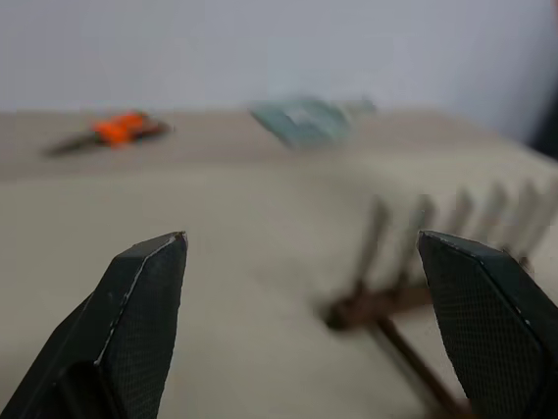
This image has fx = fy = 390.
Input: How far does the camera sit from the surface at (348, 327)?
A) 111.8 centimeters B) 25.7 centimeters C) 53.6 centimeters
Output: B
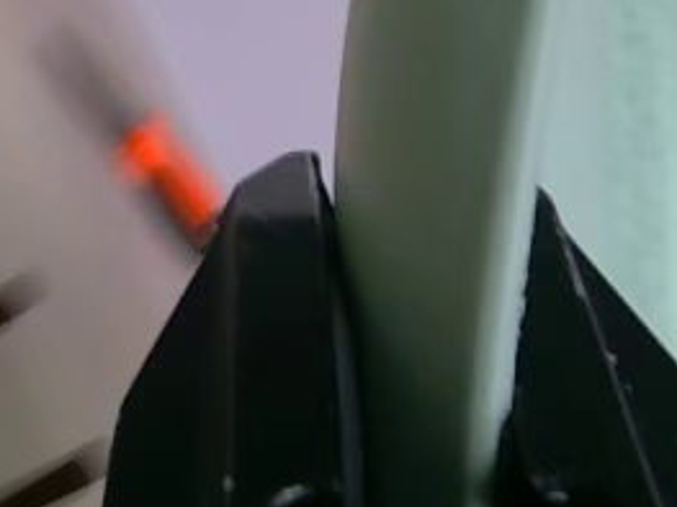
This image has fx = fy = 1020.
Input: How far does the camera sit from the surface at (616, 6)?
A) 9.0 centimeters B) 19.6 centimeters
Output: B
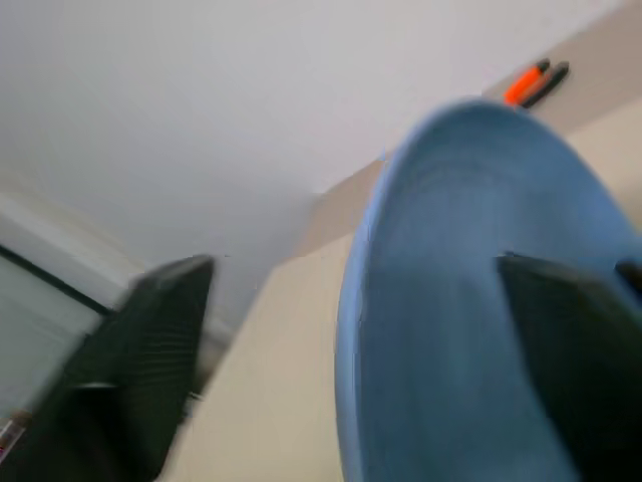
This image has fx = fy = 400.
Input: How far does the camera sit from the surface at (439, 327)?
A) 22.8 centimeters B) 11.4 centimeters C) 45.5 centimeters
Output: B
